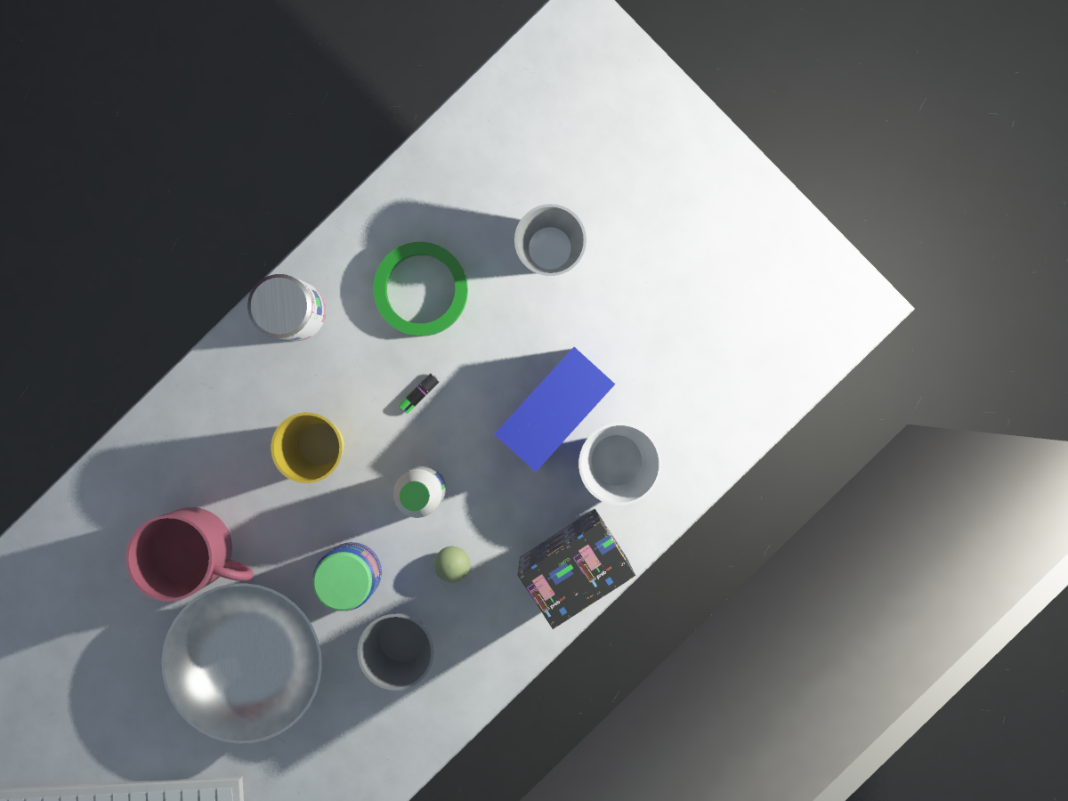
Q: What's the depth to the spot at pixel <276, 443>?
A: Close to 1.72 metres.
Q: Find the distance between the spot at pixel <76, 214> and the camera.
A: Somewhere near 2.56 metres.
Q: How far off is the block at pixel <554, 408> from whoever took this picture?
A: I'd say 1.73 metres.
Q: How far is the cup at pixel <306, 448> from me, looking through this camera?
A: It's about 1.82 metres away.
